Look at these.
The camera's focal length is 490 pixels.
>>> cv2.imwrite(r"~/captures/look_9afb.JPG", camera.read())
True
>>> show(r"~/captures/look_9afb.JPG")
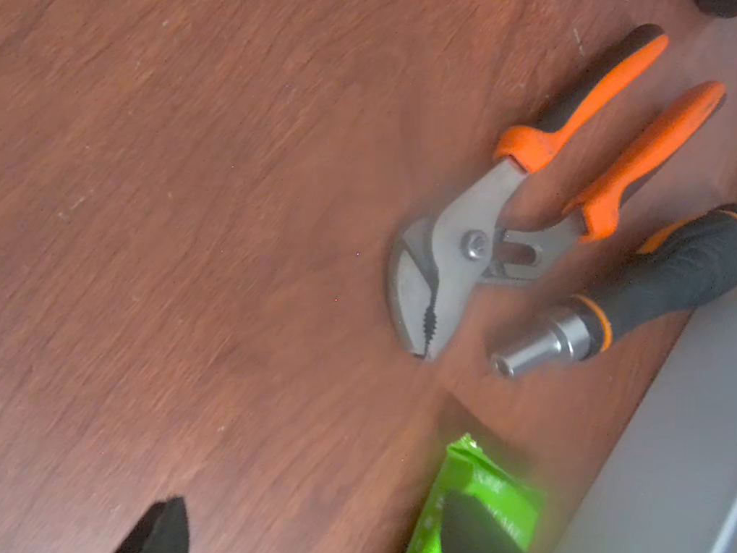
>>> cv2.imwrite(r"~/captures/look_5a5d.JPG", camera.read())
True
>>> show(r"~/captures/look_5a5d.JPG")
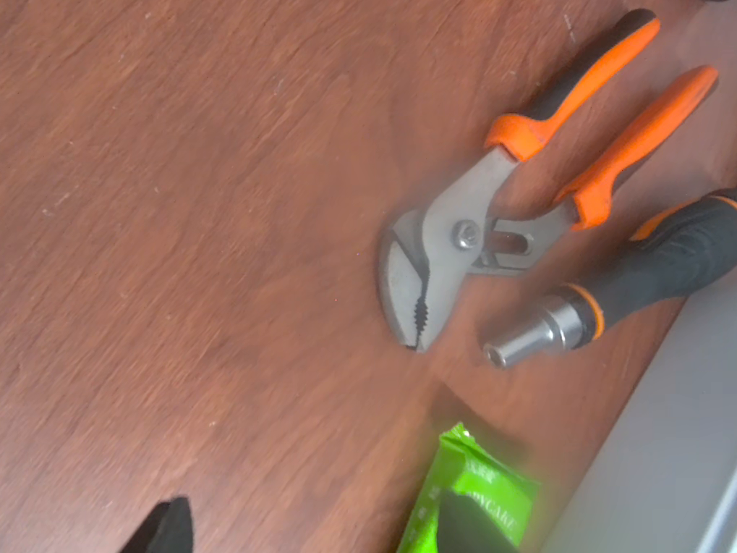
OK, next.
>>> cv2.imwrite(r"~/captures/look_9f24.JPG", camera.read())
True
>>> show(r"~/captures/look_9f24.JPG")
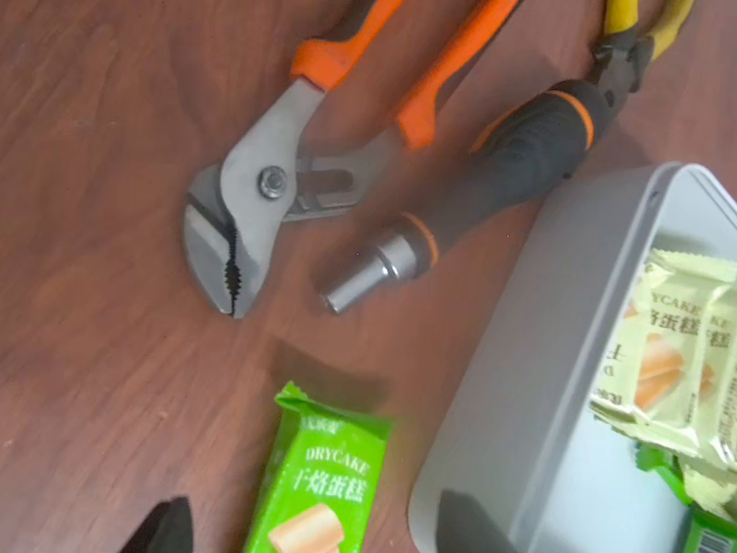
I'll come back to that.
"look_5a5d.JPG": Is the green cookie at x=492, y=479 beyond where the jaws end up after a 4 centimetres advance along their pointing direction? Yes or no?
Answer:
Yes.
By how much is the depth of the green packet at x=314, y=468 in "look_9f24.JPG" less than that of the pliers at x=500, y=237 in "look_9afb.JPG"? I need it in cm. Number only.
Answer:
3
